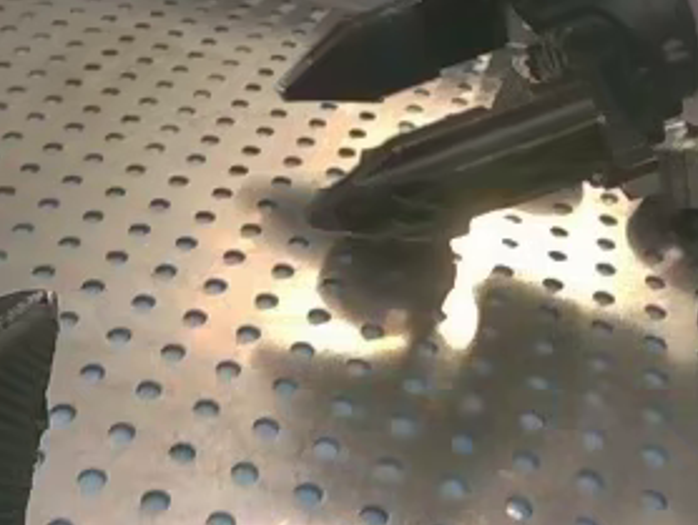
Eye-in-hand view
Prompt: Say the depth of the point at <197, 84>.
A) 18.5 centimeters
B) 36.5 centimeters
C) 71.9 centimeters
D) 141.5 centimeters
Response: B

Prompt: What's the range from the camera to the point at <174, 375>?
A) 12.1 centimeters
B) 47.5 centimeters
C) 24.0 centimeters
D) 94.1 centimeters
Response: C

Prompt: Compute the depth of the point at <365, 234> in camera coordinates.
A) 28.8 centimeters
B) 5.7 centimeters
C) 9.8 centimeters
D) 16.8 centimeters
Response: A

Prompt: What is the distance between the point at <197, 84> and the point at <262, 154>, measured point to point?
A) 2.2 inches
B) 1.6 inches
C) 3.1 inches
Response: A

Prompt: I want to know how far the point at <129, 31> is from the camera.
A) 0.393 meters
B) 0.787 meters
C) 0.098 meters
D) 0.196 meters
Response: A

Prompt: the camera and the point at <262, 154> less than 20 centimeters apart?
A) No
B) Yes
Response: A

